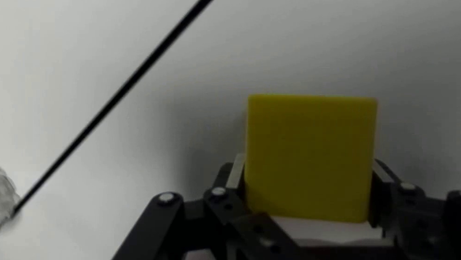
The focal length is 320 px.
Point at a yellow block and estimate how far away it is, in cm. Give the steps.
Location: (309, 132)
Endpoints: (246, 151), (371, 160)
Apparent size = sqrt((371 - 246)^2 + (160 - 151)^2) = 125 px
Real size ≈ 5.3 cm
Distance = focal length * real size / apparent size = 320 * 5.3 / 125 = 13.6 cm
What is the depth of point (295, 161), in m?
0.14
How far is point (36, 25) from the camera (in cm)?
25.6
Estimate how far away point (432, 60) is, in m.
0.20
